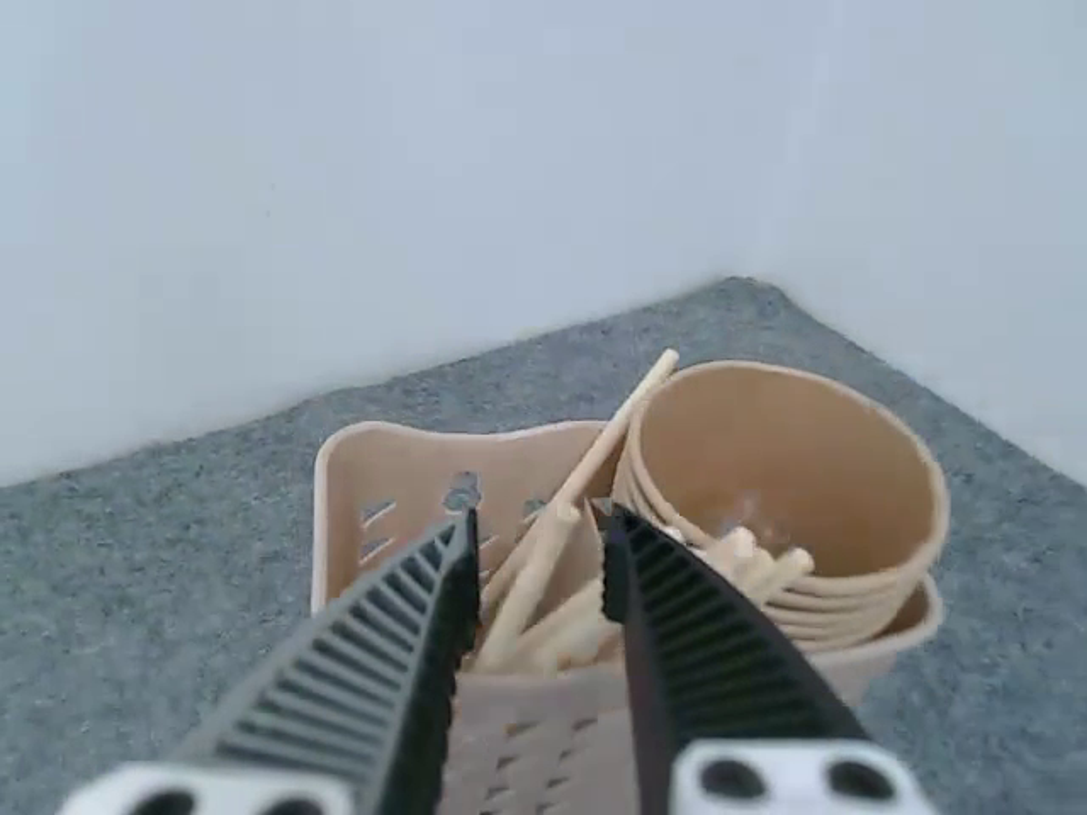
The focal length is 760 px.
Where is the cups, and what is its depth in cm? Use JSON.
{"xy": [790, 467], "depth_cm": 22.4}
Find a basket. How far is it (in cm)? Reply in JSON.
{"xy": [347, 467], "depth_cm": 19.8}
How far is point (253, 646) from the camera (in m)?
0.32
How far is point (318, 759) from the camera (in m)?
0.08
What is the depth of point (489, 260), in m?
0.48
